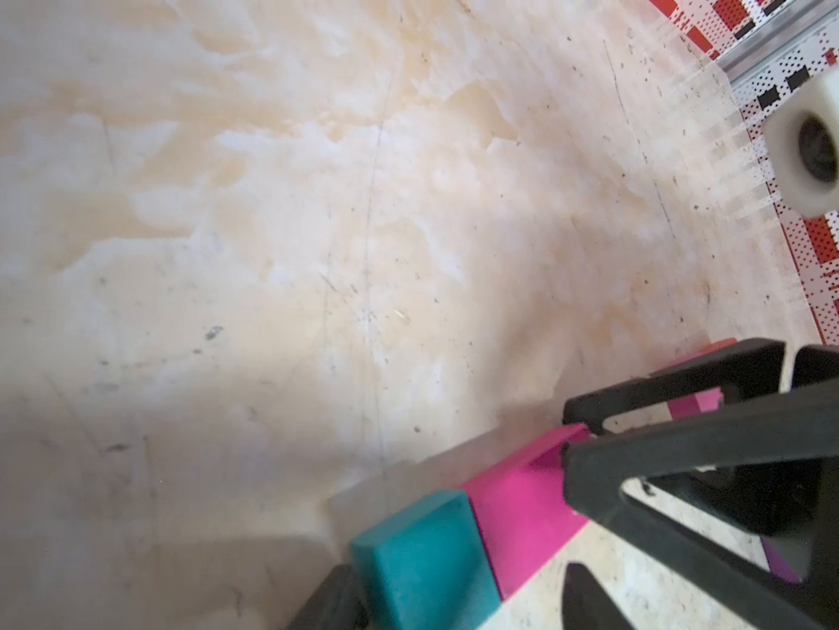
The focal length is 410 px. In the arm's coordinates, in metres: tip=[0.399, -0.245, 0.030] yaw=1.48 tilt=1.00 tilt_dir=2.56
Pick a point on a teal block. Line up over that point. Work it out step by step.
Teal block: at (421, 581)
Going straight down, the gripper lands at: (445, 584)
Error right in the image ≈ -0.007 m
Error up in the image ≈ 0.000 m
Image right, in the arm's axes = (cos(yaw), sin(yaw)) = (cos(1.48), sin(1.48)) = (0.091, 0.996)
Image up, in the arm's axes = (-sin(yaw), cos(yaw)) = (-0.996, 0.091)
Move = error right × image right + error up × image up = -0.007 × (0.091, 0.996) + 0.000 × (-0.996, 0.091) = (-0.001, -0.007) m
Target = tip + move = (0.399, -0.245) + (-0.001, -0.007) = (0.398, -0.252) m
Distance to move = √((-0.001)² + (-0.007)²) = 0.007 m
Lined up to begin with (within 0.02 m)? 0.007 < 0.02, so yes
